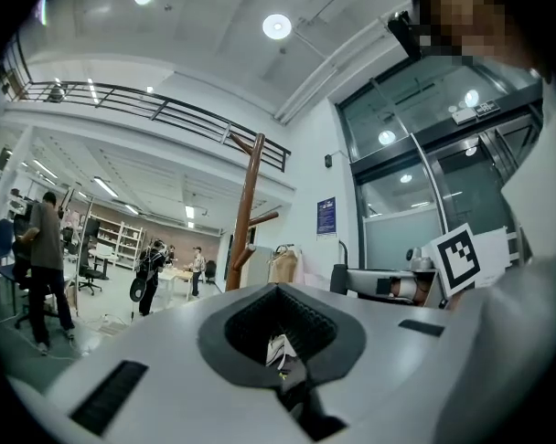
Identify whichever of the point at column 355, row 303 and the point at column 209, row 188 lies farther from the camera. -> The point at column 209, row 188
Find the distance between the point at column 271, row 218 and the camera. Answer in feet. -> 1.3 ft
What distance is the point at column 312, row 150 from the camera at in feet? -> 7.4 ft
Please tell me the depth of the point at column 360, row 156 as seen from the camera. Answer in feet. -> 6.2 ft
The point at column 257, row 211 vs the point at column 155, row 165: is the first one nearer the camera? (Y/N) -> N
